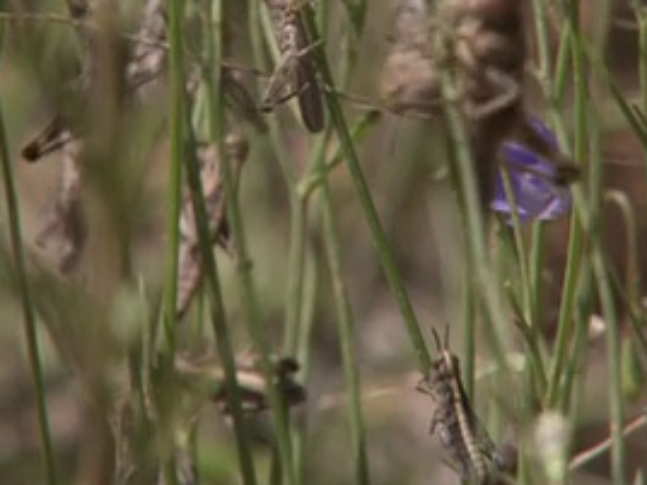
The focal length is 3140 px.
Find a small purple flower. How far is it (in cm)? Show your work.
Location: (529, 179)
Endpoints: (529, 119), (532, 218)
Size in the image = √((532 - 529)² + (218 - 119)²) = 99 px
Physical size ≈ 1.3 cm
Distance = focal length · physical size / size in the image = 3140 · 1.3 / 99 = 41.2 cm
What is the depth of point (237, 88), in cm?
43.5
